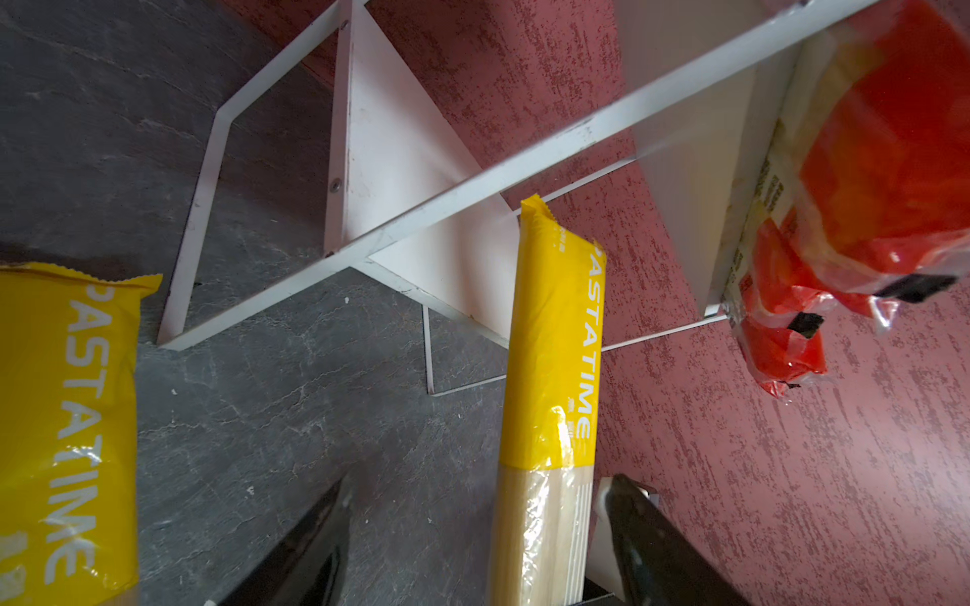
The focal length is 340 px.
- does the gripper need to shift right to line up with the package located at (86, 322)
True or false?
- false
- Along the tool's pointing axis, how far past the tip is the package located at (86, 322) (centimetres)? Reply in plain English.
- Moving straight along its axis, the tool tip reaches the level of the package located at (86, 322) after 8.2 cm.
